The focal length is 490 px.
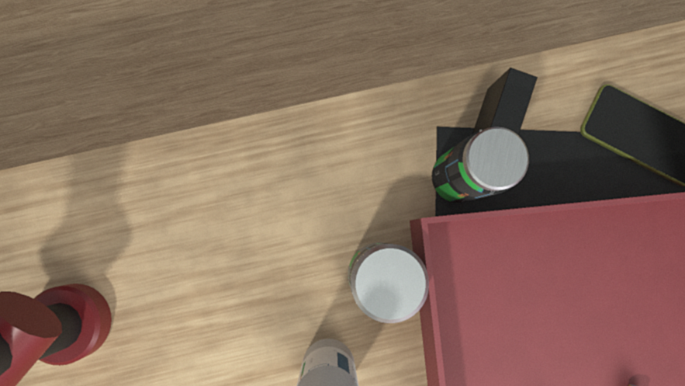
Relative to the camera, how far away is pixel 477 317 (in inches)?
22.20

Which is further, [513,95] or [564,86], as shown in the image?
[564,86]

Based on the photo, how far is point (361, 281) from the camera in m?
0.459

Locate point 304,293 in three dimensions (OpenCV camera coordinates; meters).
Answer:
(-0.044, 0.117, 0.565)

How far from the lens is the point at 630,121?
0.581 m

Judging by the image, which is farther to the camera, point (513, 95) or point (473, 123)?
point (473, 123)

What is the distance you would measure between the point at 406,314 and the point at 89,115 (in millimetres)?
1137

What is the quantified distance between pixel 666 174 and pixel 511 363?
28.8 cm

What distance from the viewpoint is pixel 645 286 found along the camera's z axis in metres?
0.571

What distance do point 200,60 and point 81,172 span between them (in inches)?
31.43

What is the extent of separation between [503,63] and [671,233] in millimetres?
282

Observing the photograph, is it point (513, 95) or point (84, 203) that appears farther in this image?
point (84, 203)

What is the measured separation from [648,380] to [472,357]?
0.673ft

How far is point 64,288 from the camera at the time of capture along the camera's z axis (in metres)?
0.527

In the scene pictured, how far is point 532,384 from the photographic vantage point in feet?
1.833

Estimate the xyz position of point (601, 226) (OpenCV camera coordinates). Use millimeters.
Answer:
(306, 39, 576)

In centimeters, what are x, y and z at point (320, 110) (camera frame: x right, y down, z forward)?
(-2.7, -9.8, 58.4)

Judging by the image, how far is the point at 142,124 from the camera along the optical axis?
1.278 metres

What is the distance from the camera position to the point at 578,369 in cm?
56.1

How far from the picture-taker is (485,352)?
0.561 metres

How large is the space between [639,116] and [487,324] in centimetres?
30.7
